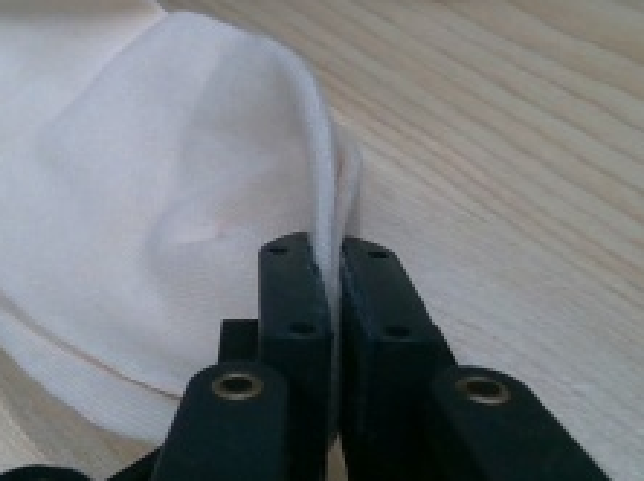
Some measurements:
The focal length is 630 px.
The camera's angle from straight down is 34°.
